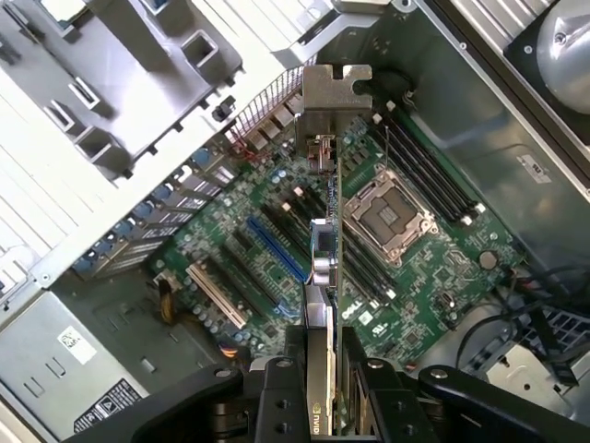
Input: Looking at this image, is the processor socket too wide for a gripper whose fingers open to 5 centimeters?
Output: Yes.
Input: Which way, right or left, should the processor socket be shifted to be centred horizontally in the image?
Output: Left.
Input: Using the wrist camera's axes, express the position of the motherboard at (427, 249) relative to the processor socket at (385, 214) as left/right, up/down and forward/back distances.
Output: Right by 4.7 centimeters, then down by 3.9 centimeters, then forward by 0.4 centimeters.
